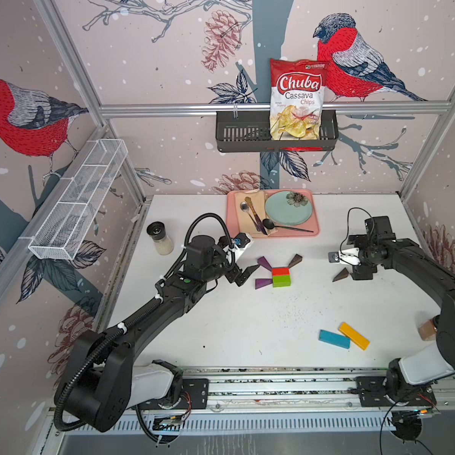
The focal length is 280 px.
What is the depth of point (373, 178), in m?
1.217
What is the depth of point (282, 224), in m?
1.109
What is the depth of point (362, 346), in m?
0.819
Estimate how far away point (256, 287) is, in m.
0.939
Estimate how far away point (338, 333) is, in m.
0.855
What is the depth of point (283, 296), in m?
0.931
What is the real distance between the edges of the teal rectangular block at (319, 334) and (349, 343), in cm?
9.0
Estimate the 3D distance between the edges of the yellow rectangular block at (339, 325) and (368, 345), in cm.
9.6
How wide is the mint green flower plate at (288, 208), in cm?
20.3
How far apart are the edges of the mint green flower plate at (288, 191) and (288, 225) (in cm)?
17.7
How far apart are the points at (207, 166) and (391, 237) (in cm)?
77.6
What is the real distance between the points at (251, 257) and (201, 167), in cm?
45.5
